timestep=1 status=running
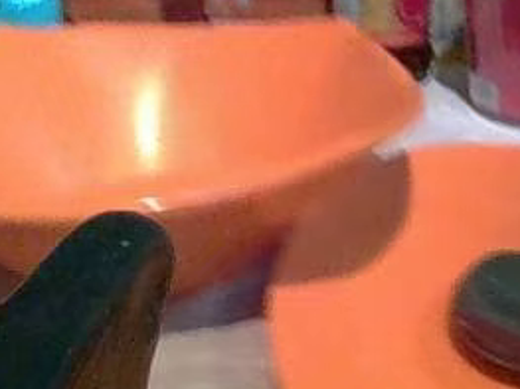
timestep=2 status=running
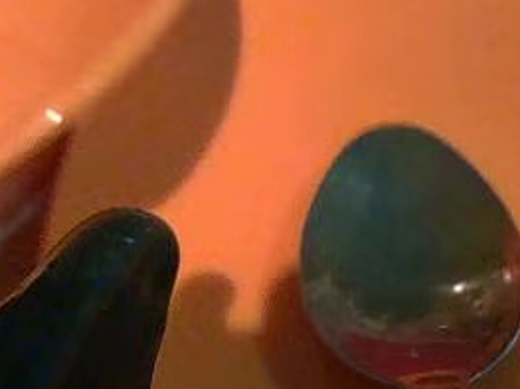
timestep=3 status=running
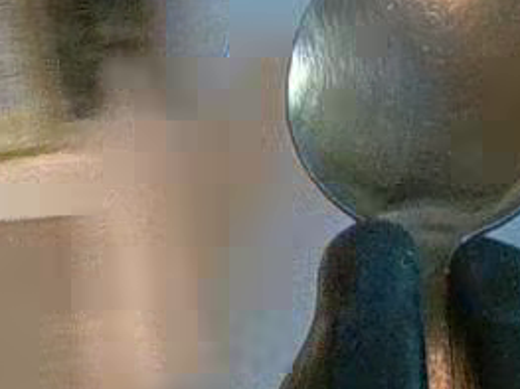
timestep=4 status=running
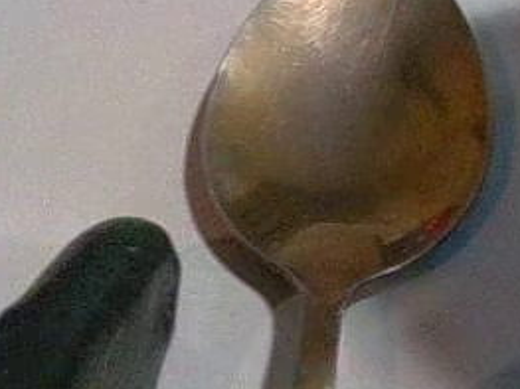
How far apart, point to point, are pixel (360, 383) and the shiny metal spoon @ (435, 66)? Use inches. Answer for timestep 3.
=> ~2.7 inches.
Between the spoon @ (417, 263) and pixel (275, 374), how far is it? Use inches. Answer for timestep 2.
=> ~1.3 inches.
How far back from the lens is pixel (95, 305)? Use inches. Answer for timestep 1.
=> ~3.2 inches.
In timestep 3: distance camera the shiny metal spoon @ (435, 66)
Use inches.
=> ~4.8 inches.
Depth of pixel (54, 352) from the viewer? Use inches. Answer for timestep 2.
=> ~2.8 inches.
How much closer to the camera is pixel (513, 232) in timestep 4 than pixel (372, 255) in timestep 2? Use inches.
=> 1.5 inches.
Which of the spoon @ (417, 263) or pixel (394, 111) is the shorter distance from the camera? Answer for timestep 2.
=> The spoon @ (417, 263).
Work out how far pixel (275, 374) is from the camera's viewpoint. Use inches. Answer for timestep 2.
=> ~5.6 inches.
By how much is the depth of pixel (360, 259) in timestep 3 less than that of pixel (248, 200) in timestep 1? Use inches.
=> 4.3 inches.
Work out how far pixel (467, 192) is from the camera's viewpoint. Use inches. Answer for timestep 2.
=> ~6.0 inches.
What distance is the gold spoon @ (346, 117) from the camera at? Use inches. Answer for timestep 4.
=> ~4.3 inches.
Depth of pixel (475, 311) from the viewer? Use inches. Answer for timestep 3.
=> ~3.1 inches.
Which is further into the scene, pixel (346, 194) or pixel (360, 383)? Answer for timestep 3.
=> Pixel (346, 194).
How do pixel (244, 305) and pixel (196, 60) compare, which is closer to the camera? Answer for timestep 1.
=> Pixel (244, 305).
